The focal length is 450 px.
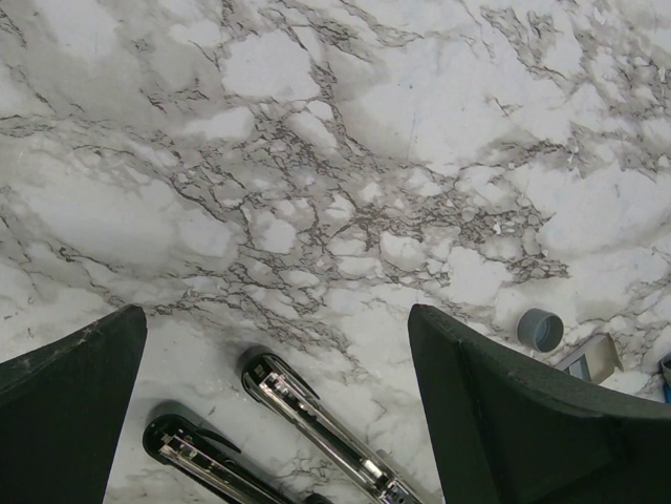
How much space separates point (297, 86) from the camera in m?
0.270

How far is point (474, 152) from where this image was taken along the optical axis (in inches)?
13.04

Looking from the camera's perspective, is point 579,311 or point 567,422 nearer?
point 567,422

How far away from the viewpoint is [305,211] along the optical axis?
28.4 centimetres

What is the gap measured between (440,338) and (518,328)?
284 millimetres

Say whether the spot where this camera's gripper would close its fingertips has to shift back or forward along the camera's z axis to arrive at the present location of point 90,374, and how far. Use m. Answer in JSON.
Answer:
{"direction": "back", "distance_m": 0.045}

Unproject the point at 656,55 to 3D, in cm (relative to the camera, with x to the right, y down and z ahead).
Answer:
(26.4, -16.2, 39.4)

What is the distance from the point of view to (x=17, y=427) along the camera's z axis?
7.5cm

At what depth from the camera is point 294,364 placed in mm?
297

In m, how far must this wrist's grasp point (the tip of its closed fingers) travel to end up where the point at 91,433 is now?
0.064

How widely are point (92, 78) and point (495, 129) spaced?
0.264 meters

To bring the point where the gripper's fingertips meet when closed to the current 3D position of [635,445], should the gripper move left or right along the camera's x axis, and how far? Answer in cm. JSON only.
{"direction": "right", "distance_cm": 5.4}

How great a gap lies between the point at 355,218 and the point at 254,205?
0.226 feet

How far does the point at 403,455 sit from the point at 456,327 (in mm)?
263

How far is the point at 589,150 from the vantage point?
37.8 cm

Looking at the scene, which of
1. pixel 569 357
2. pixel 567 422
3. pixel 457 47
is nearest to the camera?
pixel 567 422

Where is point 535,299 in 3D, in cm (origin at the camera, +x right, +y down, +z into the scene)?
(16.1, 3.9, 37.9)

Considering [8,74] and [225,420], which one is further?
[225,420]

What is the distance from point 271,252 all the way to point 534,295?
225mm

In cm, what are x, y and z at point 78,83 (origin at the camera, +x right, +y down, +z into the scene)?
(-13.2, -8.6, 22.2)

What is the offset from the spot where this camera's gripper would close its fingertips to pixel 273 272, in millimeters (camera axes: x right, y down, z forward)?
(-21, -8, 133)

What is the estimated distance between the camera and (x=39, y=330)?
0.231 m

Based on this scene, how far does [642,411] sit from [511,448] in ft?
0.083

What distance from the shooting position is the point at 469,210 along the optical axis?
33.7 cm

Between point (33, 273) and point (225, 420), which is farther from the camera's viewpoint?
point (225, 420)

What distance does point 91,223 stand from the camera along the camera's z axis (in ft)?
0.768

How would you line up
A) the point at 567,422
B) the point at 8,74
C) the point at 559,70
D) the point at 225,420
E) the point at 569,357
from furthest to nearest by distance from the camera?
the point at 569,357
the point at 559,70
the point at 225,420
the point at 8,74
the point at 567,422
